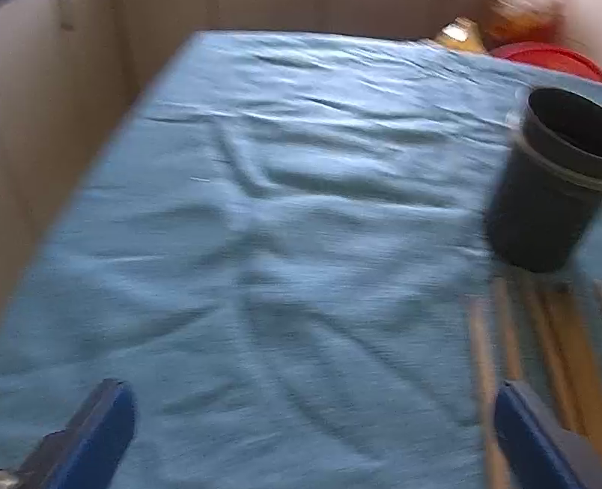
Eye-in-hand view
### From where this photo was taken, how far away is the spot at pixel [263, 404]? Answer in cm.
21.9 cm

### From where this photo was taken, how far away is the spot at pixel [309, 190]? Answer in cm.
33.3 cm

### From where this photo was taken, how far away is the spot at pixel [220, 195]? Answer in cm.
32.9 cm

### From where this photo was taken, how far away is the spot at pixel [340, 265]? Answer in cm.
28.4 cm

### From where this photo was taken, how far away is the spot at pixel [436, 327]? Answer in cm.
25.3 cm

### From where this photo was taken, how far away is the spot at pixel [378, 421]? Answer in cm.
21.3 cm

